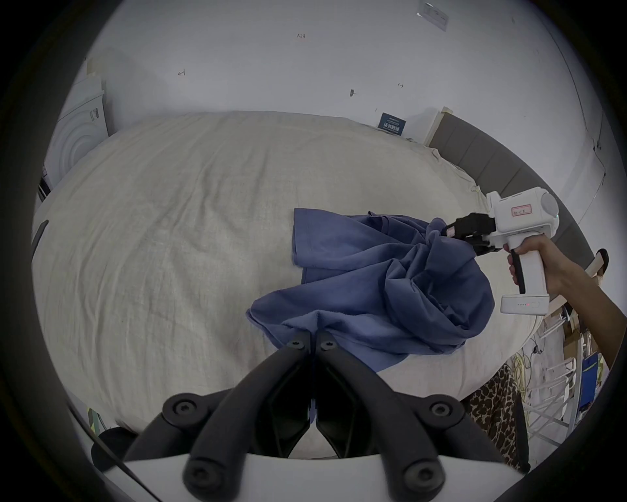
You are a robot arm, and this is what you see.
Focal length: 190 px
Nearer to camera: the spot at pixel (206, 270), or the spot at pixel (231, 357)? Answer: The spot at pixel (231, 357).
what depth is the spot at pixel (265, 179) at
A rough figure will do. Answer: About 33 centimeters.
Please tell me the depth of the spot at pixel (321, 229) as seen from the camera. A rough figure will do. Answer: About 27 centimeters.
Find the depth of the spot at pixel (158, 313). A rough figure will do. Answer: About 15 centimeters.
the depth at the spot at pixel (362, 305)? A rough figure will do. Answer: About 20 centimeters.
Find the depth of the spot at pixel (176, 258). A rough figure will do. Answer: About 20 centimeters.
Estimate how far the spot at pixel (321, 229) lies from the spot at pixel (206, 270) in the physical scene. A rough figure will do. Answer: About 17 centimeters.
